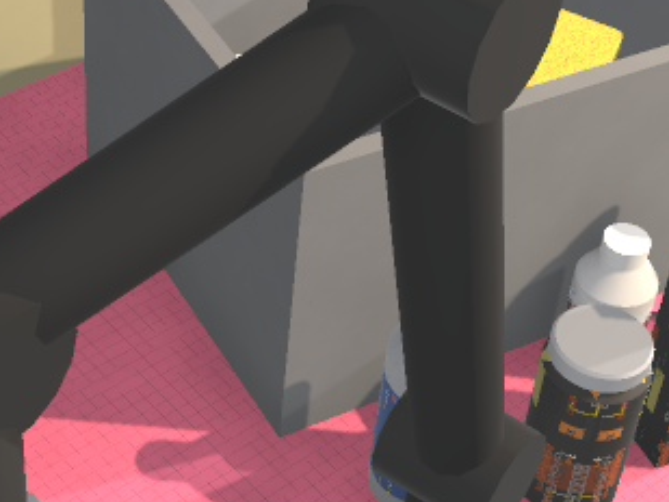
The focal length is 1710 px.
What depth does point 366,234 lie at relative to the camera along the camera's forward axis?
98.8 centimetres

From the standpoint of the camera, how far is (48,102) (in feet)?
4.258

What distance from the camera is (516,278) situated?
1096 mm

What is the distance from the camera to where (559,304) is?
1.142m

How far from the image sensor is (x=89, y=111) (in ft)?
4.005

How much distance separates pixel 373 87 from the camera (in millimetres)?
601

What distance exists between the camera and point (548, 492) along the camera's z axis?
103.2cm
